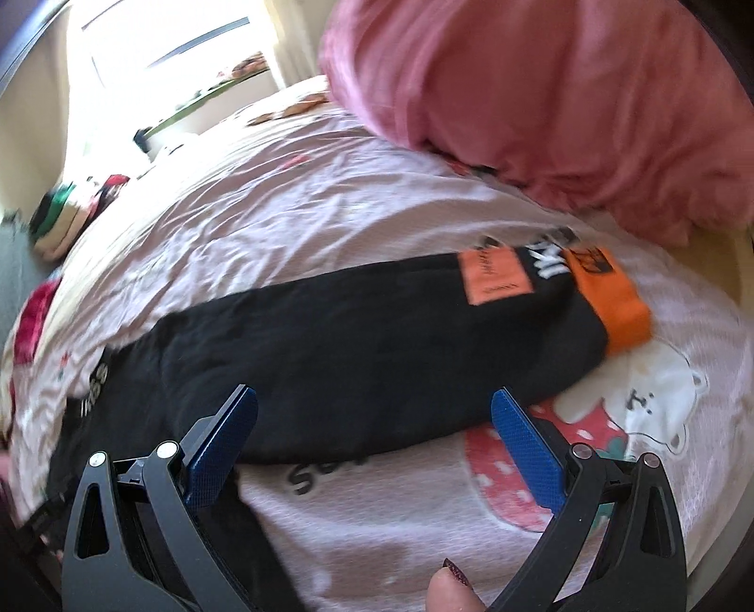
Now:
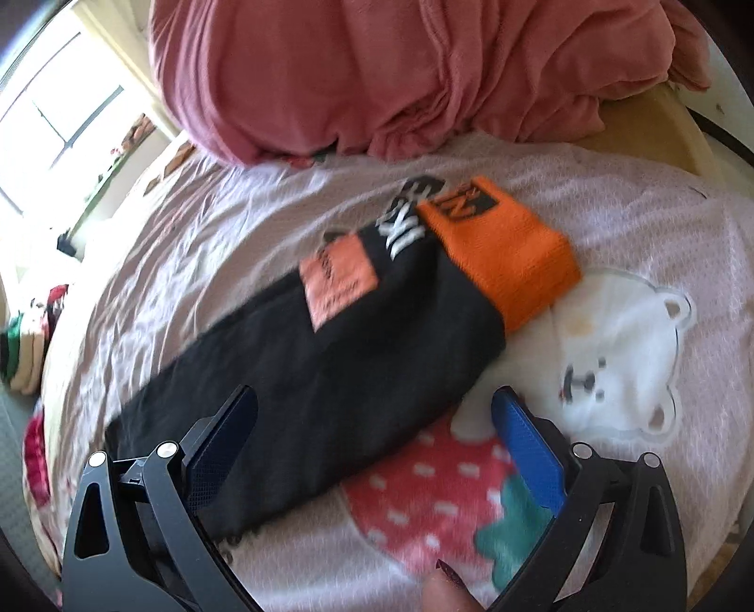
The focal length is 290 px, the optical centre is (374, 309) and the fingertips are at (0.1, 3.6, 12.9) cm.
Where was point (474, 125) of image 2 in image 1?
[606, 207]
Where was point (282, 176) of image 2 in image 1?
[441, 172]
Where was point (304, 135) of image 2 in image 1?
[486, 152]
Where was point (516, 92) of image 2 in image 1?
[642, 197]
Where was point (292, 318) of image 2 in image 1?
[451, 289]
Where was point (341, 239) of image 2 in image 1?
[499, 247]
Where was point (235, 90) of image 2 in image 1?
[444, 86]
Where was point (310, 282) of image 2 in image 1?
[470, 269]
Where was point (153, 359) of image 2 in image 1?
[260, 273]
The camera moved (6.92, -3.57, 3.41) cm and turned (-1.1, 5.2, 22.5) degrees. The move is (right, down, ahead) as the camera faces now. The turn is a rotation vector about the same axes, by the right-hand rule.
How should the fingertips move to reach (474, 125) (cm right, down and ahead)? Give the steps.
Match in image 1: (606, 207)
Lens distortion: too large to triangulate
Estimated depth ≈ 16.4 cm
Right of the camera ≈ 7.0 cm
Down from the camera ≈ -12.8 cm
From the fingertips = (right, down, depth) - fingertips = (7.0, -12.8, 16.4) - (0.1, 3.6, 12.9) = (6.9, -16.4, 3.5) cm
Between the fingers? no
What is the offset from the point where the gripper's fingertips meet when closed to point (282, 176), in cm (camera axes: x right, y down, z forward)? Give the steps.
Match in image 1: (441, 172)
Lens distortion: too large to triangulate
Estimated depth ≈ 23.4 cm
Right of the camera ≈ -8.3 cm
Down from the camera ≈ -12.1 cm
From the fingertips = (right, down, depth) - fingertips = (-8.3, -12.1, 23.4) - (0.1, 3.6, 12.9) = (-8.4, -15.7, 10.5) cm
Between the fingers? no
